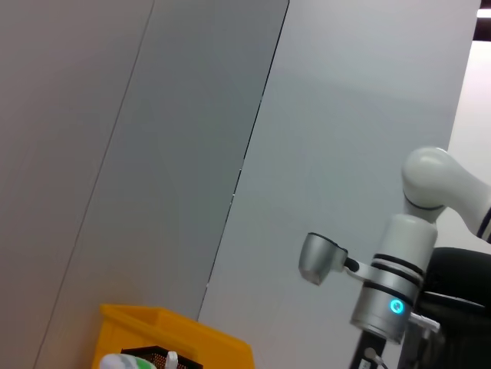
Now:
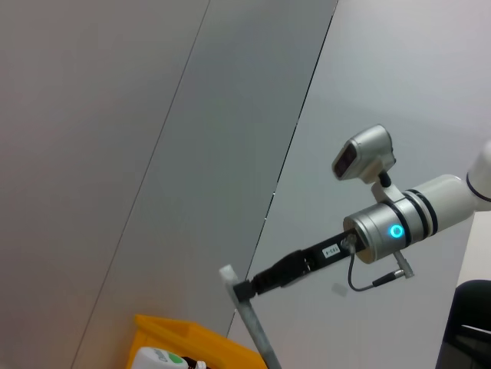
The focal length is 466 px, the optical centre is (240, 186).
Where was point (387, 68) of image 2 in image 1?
[352, 39]
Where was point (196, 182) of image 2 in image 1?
[159, 163]
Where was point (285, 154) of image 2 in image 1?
[251, 131]
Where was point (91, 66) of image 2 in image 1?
[38, 40]
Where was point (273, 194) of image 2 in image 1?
[240, 171]
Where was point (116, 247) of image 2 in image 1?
[76, 235]
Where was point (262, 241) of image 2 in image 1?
[231, 220]
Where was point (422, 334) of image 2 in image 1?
hidden
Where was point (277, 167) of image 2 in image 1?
[243, 145]
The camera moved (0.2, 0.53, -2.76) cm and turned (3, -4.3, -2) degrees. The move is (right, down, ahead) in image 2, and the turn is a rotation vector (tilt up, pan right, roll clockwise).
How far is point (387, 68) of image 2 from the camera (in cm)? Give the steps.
Match in image 1: (352, 39)
Lens distortion: small
Corrected for the turn = (352, 39) rotated by (-3, 4.3, 2) degrees = (392, 67)
Shift in x = 392 − 387 = 5 px, too small to triangulate
Estimated depth ≈ 100.7 cm
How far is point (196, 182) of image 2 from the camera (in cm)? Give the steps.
Match in image 1: (159, 163)
Lens distortion: small
Corrected for the turn = (159, 163) rotated by (-3, 4.3, 2) degrees = (195, 185)
Shift in y = 185 − 182 = 3 px, too small to triangulate
Estimated depth ≈ 79.0 cm
